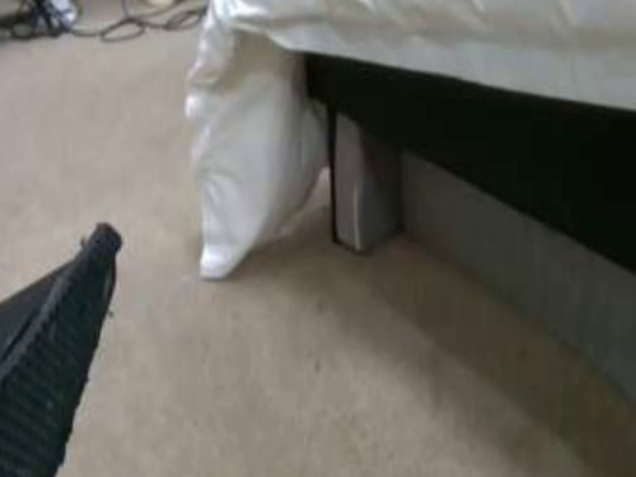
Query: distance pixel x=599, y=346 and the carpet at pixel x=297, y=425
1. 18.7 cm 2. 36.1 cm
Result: 2
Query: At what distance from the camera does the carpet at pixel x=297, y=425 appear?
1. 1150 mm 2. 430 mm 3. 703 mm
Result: 3
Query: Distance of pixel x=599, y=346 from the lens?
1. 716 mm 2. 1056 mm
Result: 1
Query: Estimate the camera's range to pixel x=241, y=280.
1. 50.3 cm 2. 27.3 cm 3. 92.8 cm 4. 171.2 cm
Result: 3
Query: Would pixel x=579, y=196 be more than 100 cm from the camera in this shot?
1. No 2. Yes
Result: 1
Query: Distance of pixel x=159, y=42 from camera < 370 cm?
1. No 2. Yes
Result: 2
